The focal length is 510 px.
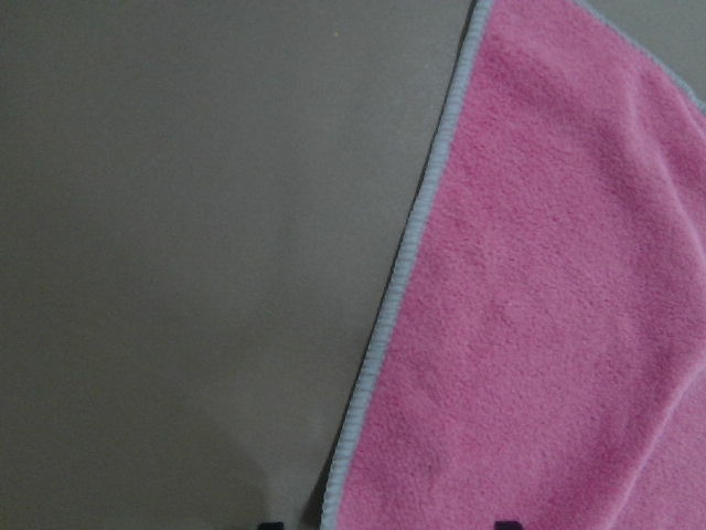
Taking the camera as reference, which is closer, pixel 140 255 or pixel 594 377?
pixel 140 255

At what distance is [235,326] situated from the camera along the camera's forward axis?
0.16 meters

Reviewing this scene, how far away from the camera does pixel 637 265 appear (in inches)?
8.64

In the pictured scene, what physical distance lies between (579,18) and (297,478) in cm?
21.5

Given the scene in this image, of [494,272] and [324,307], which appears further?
[494,272]

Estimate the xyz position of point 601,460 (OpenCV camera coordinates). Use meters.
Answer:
(0.100, 0.078, 0.205)

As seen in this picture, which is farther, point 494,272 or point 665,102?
point 665,102

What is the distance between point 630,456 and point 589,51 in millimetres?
169

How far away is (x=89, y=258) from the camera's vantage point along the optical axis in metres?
0.14

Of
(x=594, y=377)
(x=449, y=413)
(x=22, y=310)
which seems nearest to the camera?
(x=22, y=310)

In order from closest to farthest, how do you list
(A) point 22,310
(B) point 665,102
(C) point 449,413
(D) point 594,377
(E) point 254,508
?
(A) point 22,310 → (E) point 254,508 → (C) point 449,413 → (D) point 594,377 → (B) point 665,102

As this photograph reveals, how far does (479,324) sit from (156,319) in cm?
11.3

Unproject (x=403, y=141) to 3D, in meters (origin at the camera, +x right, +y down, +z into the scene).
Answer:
(0.018, -0.045, 0.185)

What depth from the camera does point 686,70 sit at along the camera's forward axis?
248 millimetres

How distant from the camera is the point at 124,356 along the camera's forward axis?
147mm

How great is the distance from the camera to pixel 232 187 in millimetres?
161

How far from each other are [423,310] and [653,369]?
11.1cm

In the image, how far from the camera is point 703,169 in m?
0.24

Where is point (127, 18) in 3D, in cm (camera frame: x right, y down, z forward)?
(-6.7, -7.4, 15.1)

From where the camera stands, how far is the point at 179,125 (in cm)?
15.6

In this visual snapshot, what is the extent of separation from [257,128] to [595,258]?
0.15 m

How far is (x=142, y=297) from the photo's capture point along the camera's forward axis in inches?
5.88

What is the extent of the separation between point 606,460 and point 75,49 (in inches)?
9.32
